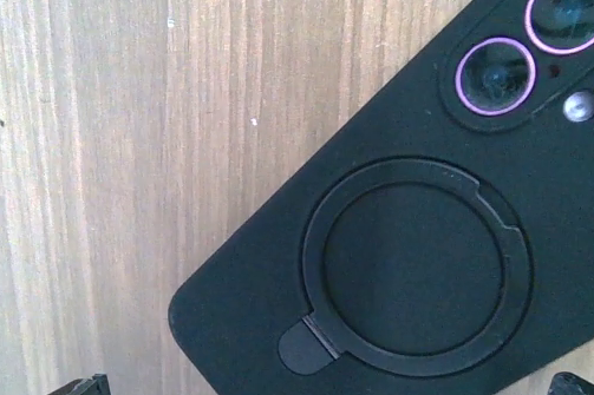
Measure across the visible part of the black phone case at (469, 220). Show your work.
Actual span ~ 7.4 cm
Edges: (362, 109), (586, 341)
Span in pixels = sqrt((586 - 362)**2 + (341 - 109)**2) = 322 px
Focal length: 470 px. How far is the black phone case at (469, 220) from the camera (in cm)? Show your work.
Distance from the camera = focal length * actual span / span in pixels = 470 * 7.4 / 322 = 10.8 cm
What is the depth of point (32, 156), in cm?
16.6
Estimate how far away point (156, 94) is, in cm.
14.2
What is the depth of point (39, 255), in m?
0.176
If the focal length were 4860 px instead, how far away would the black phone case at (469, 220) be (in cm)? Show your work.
Distance from the camera = focal length * actual span / span in pixels = 4860 * 7.4 / 322 = 111.7 cm
